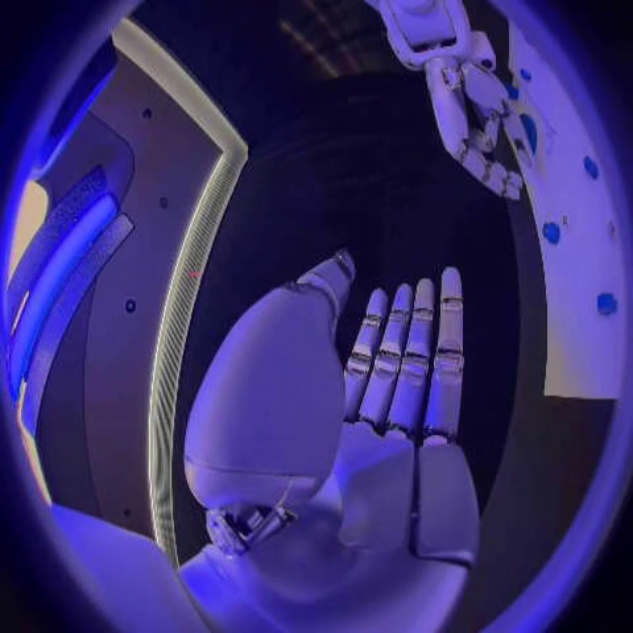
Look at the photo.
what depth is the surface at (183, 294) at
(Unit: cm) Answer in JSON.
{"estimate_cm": 109.7}
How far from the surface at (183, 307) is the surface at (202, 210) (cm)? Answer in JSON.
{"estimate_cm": 67.1}
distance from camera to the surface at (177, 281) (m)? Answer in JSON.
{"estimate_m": 1.084}
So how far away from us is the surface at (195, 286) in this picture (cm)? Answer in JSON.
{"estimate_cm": 114.2}
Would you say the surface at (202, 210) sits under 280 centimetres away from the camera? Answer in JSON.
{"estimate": true}
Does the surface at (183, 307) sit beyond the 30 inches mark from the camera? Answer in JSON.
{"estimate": true}
